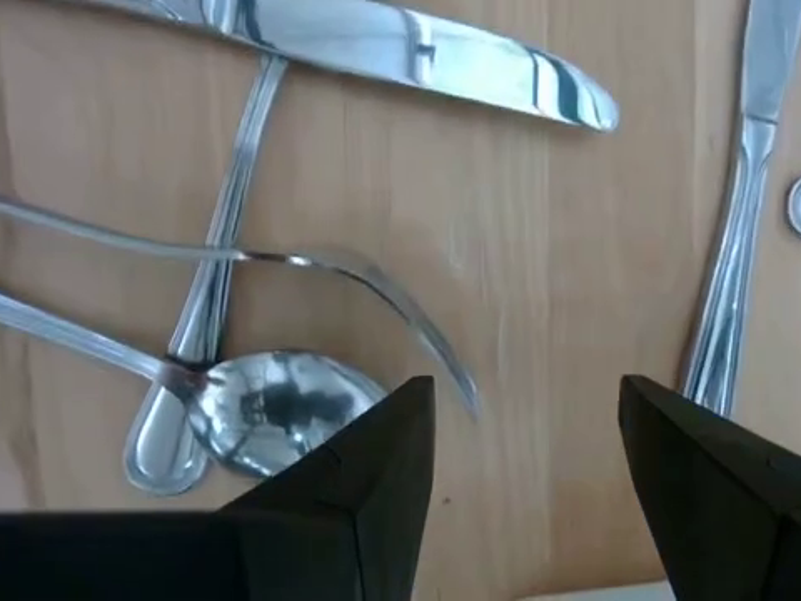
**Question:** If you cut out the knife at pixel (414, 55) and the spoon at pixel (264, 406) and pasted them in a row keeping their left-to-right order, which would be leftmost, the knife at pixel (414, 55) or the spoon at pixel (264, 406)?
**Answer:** the spoon

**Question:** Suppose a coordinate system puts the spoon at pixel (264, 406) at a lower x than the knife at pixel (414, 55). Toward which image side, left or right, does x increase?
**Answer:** right

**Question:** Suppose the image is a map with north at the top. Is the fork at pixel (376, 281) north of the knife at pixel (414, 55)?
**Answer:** no

